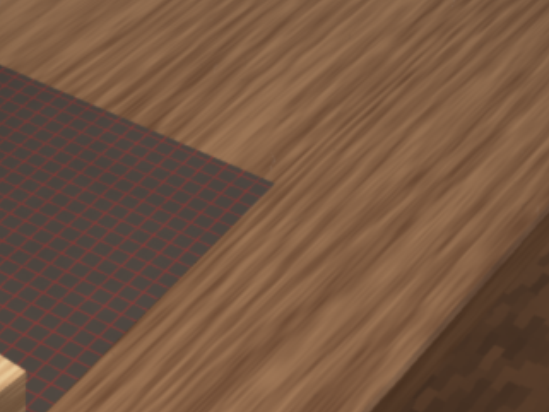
**Question:** How far does the spot at pixel (36, 16) lie from the point of view of this shot?
(A) 464.1 cm (B) 275.5 cm (C) 97.1 cm (D) 163.6 cm
**Answer:** (C) 97.1 cm

**Question:** 200 cm: is the spot at pixel (325, 115) farther than that from the camera?
(A) Yes (B) No
**Answer:** (B) No

**Question:** How far into the scene is the spot at pixel (430, 94), counting from the camera?
(A) 13.7 cm (B) 49.7 cm (C) 94.8 cm (D) 26.1 cm
**Answer:** (C) 94.8 cm

**Question:** what is distance of the spot at pixel (390, 77) to the camera
(A) 169.5 cm (B) 532.6 cm (C) 300.5 cm (D) 95.6 cm
**Answer:** (D) 95.6 cm

